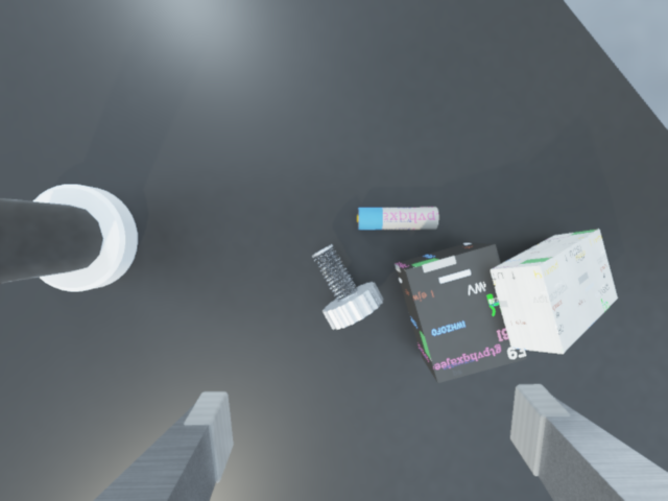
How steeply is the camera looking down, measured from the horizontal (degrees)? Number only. 87
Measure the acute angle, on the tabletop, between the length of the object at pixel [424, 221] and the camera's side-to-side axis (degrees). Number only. 0
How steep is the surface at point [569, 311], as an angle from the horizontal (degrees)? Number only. 36
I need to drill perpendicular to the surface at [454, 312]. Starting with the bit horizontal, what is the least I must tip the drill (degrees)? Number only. 90
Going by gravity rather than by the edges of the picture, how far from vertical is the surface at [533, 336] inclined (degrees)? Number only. 36
